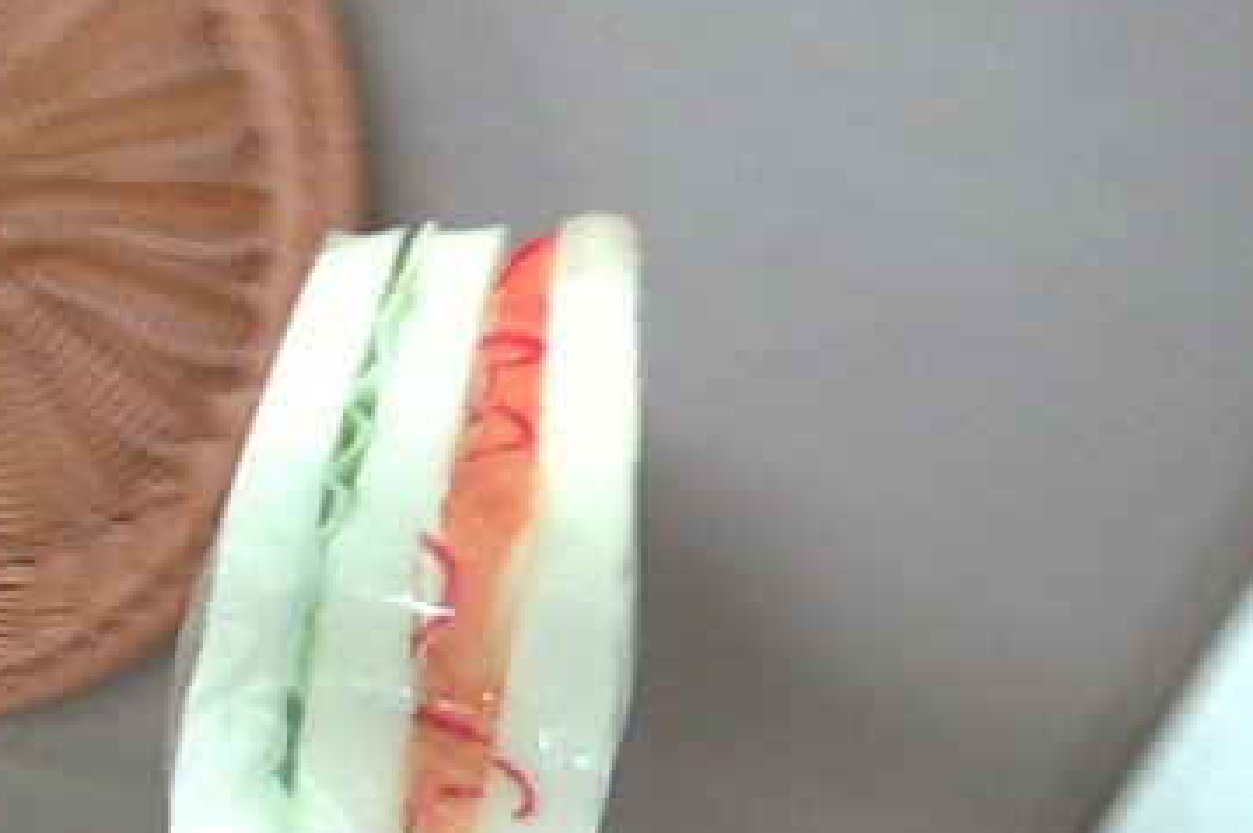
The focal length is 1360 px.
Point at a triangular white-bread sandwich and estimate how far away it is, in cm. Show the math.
Location: (404, 698)
Edge pixels: (180, 727), (605, 770)
Span in pixels = sqrt((605 - 180)^2 + (770 - 727)^2) = 427 px
Physical span: about 4.8 cm
Depth = focal length * physical span / span in pixels = 1360 * 4.8 / 427 = 15.3 cm
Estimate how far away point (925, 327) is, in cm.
37.6
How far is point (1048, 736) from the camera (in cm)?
39.5
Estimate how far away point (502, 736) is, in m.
0.149
